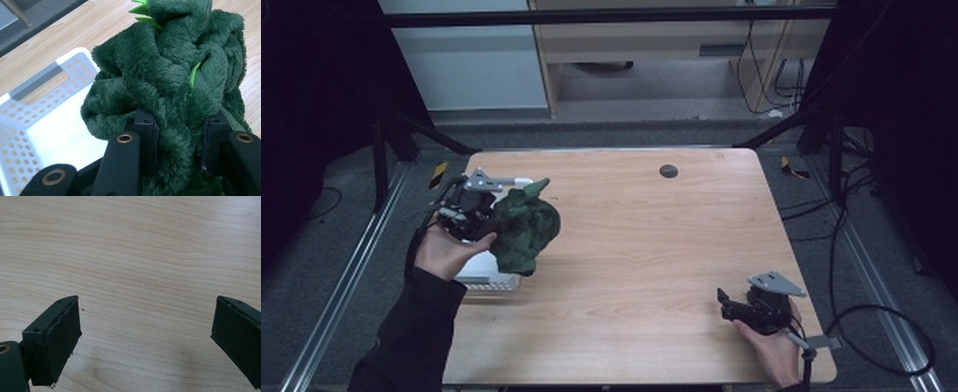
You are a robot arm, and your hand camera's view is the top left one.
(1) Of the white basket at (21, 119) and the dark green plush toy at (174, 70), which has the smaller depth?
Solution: Going with the dark green plush toy.
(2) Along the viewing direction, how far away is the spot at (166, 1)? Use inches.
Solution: Somewhere near 3.0 inches.
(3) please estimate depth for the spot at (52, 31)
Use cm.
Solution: Looks like 43.4 centimeters.
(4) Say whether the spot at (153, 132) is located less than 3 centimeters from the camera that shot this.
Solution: No
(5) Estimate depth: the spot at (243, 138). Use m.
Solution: It's about 0.068 meters away.
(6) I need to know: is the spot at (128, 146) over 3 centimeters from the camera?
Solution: Yes
